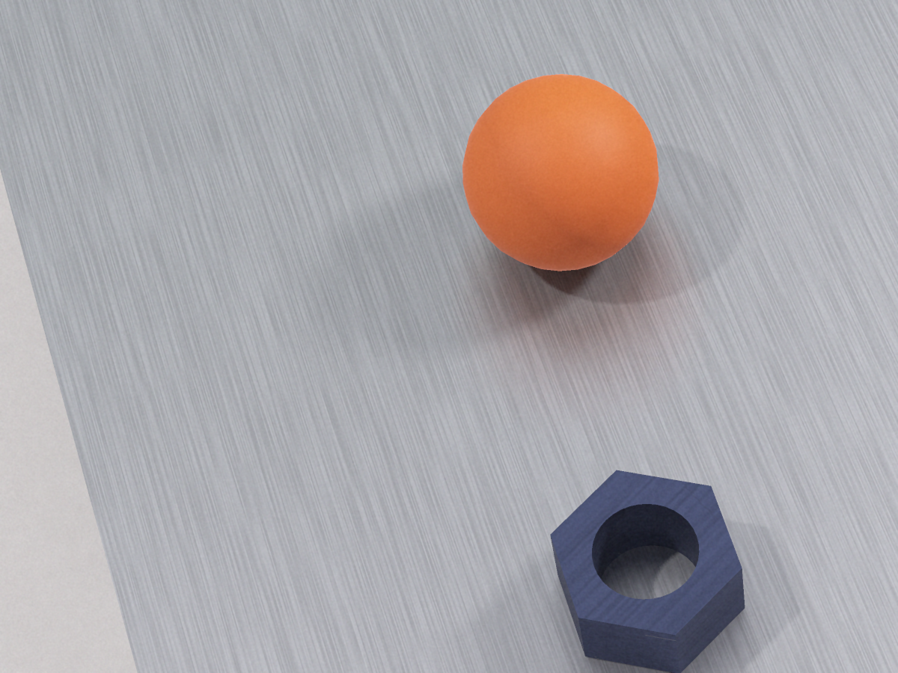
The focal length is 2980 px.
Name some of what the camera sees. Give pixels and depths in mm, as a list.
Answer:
- ball (560,172): 586 mm

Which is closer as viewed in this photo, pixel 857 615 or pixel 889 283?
pixel 857 615

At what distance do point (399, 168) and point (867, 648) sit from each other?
14.9 centimetres

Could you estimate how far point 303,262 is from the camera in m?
0.625

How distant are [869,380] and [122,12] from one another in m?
0.191

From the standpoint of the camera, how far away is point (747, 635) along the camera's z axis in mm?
568

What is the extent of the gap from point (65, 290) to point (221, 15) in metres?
0.077

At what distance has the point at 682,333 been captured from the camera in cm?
60.5

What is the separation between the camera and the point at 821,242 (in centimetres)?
61.3

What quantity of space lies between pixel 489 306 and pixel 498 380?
18mm

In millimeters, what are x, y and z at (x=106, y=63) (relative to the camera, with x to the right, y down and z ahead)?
(-76, -61, 660)

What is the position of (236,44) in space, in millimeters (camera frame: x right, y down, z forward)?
(-47, -65, 658)

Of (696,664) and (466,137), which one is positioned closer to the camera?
(696,664)

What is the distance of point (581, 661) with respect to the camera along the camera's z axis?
1.868 feet

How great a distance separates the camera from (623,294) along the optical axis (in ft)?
2.007

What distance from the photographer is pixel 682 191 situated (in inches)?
24.55

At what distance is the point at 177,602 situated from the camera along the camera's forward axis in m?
0.586

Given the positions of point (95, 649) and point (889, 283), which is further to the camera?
point (95, 649)
